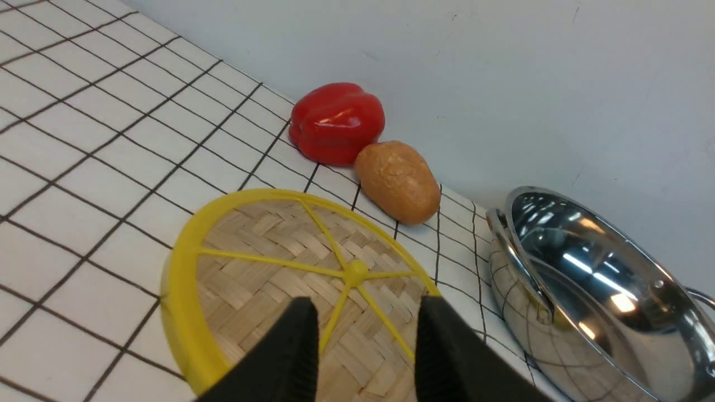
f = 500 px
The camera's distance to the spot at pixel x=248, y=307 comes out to 0.29 m.
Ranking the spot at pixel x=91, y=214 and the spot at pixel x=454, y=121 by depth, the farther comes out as the spot at pixel x=454, y=121.
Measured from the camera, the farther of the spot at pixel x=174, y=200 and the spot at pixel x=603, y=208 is the spot at pixel x=603, y=208.
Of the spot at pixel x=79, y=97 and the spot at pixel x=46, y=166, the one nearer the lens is the spot at pixel x=46, y=166.
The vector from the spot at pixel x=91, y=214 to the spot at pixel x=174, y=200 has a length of 0.06 m.
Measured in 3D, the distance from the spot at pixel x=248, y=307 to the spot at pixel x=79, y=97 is 0.22 m.
